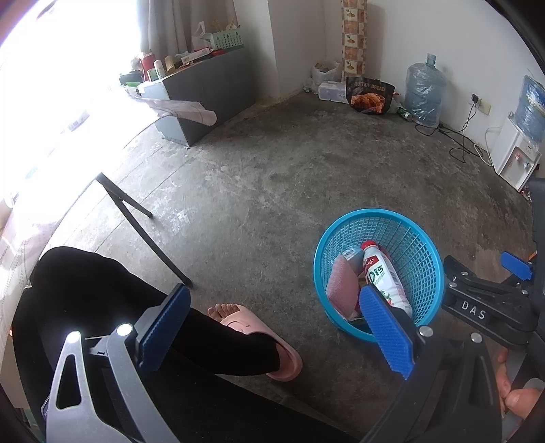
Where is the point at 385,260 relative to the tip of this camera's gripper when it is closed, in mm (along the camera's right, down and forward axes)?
(211, 28, 219)

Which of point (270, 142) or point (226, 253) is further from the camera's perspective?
point (270, 142)

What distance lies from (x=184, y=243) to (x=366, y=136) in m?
0.894

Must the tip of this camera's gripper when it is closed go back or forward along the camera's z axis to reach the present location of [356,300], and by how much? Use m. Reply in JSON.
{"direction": "forward", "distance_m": 0.218}

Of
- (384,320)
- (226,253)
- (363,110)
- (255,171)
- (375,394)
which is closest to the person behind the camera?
(384,320)

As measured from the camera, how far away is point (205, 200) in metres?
0.717

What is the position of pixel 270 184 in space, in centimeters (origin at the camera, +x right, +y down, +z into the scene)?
(-1.1, -15.1, 72.1)

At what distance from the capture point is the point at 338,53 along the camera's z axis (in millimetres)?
1068

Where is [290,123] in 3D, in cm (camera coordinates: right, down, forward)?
(8.8, -52.5, 96.0)

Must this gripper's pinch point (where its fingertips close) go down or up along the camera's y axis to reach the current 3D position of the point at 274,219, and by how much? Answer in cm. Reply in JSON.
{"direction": "up", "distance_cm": 6.0}

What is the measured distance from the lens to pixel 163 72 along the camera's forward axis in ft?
2.289

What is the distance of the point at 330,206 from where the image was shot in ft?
2.085

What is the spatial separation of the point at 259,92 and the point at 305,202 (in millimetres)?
1000

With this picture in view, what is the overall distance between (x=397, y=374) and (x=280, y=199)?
2.028 ft

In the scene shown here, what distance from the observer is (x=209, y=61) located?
2.504ft

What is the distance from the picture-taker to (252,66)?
3.402ft

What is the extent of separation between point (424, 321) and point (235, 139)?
986 millimetres

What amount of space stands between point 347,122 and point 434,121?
62.0cm

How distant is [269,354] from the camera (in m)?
0.332

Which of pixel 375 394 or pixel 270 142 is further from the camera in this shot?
pixel 270 142

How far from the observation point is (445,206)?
586 mm

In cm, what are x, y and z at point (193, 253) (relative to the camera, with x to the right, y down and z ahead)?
(-24.1, 7.8, 59.9)

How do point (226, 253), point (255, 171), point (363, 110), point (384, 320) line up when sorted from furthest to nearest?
point (363, 110)
point (255, 171)
point (226, 253)
point (384, 320)

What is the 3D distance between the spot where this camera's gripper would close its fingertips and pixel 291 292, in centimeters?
39.3

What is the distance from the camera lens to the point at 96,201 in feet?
2.753

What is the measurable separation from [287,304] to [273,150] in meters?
0.623

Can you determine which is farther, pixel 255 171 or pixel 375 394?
pixel 255 171
